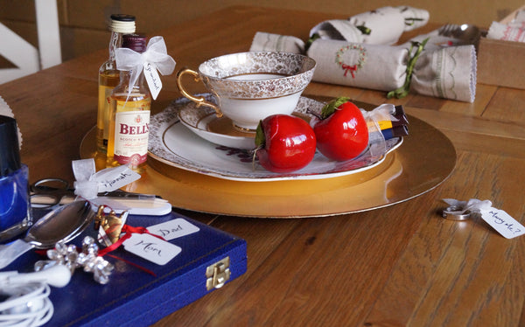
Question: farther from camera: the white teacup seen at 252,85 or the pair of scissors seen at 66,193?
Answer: The white teacup lies farther out.

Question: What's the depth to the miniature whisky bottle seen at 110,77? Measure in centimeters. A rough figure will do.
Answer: It's about 78 centimeters away.

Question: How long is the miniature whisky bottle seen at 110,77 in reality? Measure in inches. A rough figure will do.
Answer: 5 inches end to end.

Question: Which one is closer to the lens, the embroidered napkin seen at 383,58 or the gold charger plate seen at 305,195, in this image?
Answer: The gold charger plate is in front.

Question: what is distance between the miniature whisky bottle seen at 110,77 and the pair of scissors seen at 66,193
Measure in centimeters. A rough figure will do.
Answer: Straight line: 14 centimeters.

